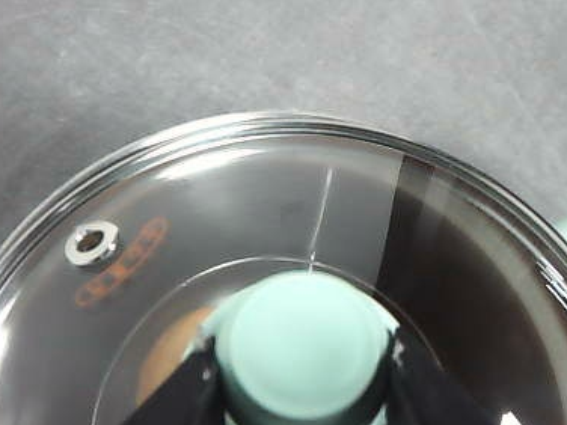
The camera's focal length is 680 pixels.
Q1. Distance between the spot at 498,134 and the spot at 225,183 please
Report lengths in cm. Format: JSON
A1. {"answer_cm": 21.6}

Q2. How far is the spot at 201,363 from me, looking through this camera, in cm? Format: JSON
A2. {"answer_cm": 10.7}

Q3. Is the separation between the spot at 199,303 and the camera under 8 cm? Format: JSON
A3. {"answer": false}

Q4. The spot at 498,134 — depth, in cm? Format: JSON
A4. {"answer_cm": 35.4}

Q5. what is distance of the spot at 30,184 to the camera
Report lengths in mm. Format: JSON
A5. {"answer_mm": 331}

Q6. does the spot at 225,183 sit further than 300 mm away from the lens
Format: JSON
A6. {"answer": false}

